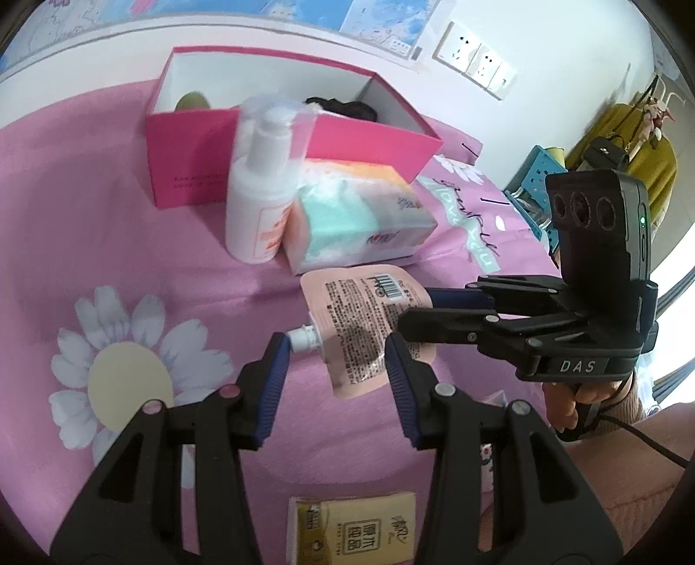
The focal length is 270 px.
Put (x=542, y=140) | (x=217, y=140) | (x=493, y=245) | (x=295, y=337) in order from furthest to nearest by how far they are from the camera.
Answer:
(x=542, y=140)
(x=493, y=245)
(x=217, y=140)
(x=295, y=337)

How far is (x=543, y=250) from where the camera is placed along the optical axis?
1.411 feet

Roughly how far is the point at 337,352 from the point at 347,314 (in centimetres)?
2.0

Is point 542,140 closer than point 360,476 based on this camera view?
No

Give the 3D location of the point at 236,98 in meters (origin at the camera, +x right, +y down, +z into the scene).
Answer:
(-0.131, -0.228, 0.276)

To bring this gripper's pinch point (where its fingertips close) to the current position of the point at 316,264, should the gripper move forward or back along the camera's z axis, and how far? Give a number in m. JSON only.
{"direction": "forward", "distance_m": 0.064}

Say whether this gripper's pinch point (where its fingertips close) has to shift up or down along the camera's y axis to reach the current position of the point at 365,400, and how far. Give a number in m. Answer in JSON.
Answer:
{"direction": "down", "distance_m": 0.052}

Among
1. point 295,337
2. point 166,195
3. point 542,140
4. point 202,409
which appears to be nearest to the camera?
point 202,409

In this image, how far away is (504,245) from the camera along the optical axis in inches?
14.33

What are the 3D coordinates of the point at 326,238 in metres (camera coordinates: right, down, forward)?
(-0.007, -0.022, 0.172)

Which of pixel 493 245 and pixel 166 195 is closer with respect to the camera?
pixel 166 195

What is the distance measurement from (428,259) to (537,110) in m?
0.686

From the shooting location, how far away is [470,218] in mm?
346

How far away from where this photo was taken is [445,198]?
349 mm

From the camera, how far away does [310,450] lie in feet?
0.443

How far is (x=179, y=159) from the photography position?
16.0 cm

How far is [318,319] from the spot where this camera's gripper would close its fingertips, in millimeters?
15

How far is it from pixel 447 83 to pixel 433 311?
0.490 metres

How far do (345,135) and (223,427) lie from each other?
21.6 cm

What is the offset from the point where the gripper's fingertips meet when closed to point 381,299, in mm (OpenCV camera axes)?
(25, -21, 15)

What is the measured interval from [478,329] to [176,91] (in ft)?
1.244

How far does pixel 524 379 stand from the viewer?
0.288 ft

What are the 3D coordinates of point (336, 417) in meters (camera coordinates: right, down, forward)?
(0.000, 0.092, 0.153)

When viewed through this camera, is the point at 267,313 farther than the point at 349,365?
Yes

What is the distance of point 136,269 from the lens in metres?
0.153

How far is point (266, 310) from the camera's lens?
0.178 metres

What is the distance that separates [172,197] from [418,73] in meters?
0.435
